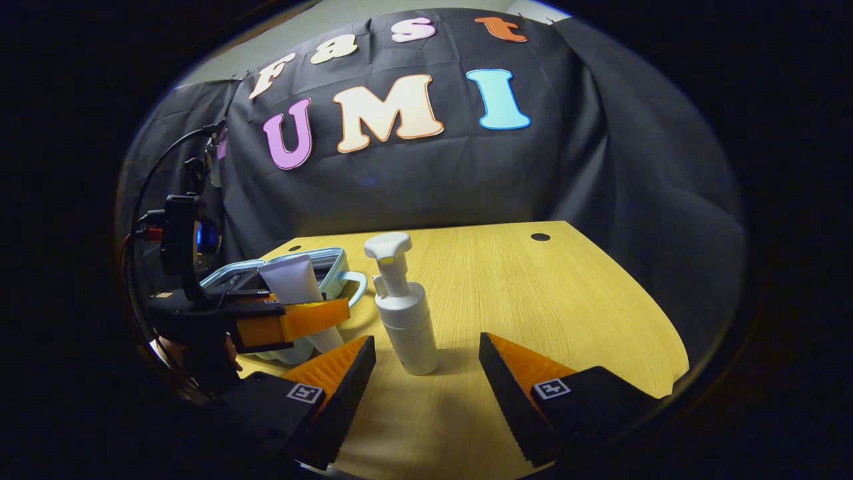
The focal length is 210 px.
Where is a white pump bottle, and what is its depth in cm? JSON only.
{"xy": [401, 295], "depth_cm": 16.8}
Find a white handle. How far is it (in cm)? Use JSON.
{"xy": [348, 275], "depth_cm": 39.5}
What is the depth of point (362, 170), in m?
0.676
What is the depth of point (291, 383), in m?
0.065
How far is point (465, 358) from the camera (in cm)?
22.7
